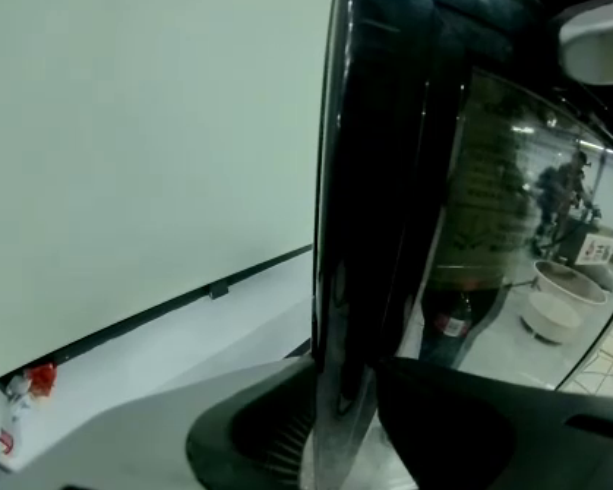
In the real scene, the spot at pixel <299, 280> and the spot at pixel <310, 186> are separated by 0.45 m, point to point.
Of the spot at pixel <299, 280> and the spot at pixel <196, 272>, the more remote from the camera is the spot at pixel <299, 280>.
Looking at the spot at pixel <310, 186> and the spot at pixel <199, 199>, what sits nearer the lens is the spot at pixel <199, 199>.
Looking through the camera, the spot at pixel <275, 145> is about 0.84 m away.
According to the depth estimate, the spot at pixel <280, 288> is 0.99 m from the camera.
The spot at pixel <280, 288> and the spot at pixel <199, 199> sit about 0.50 m from each other.
